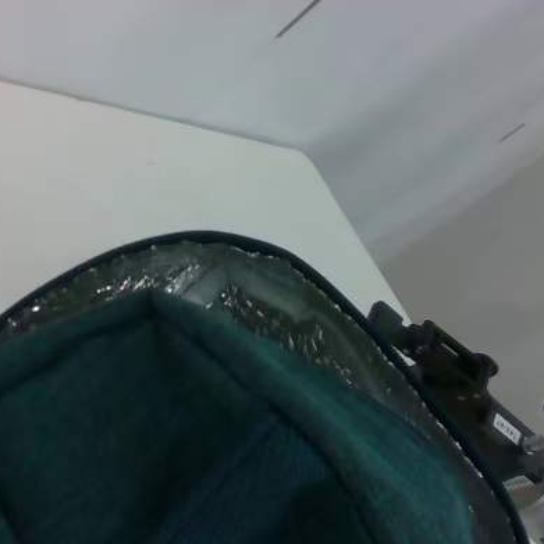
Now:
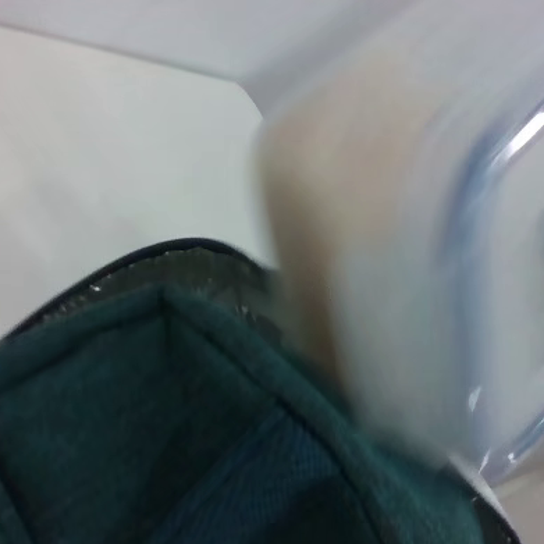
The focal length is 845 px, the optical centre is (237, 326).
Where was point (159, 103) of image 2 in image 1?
[230, 169]
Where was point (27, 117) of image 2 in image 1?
[115, 182]
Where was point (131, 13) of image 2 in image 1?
[208, 88]
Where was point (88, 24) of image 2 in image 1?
[169, 99]
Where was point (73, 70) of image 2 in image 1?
[155, 140]
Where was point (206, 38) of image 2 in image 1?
[274, 110]
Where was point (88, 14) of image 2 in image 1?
[170, 90]
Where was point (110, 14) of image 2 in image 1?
[189, 90]
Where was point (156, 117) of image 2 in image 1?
[228, 182]
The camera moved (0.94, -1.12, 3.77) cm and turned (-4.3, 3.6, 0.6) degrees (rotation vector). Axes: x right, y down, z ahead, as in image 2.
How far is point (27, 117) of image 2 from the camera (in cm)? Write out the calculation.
Match in image 1: (115, 182)
Lens distortion: small
With the camera's turn undone = (115, 182) rotated by (4.3, -3.6, -0.6) degrees = (56, 115)
Parallax in x = 56 - 27 = 29 px
Pixels from centre = 56 - 237 = -181 px
Depth = (focal length · move right - pixels from centre · move ahead) / parallax = (845 · 0.94 - (-181) · 3.77) / 29 = (794.3 - (-682.37)) / 29 = 1476.67 / 29 = 50.9 cm
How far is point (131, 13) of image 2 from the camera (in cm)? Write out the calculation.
Match in image 1: (208, 88)
Lens distortion: small
With the camera's turn undone = (208, 88) rotated by (4.3, -3.6, -0.6) degrees = (150, 17)
Parallax in x = 150 - 131 = 19 px
Pixels from centre = 150 - 237 = -87 px
Depth = (focal length · move right - pixels from centre · move ahead) / parallax = (845 · 0.94 - (-87) · 3.77) / 19 = (794.3 - (-327.99)) / 19 = 1122.29 / 19 = 59.1 cm
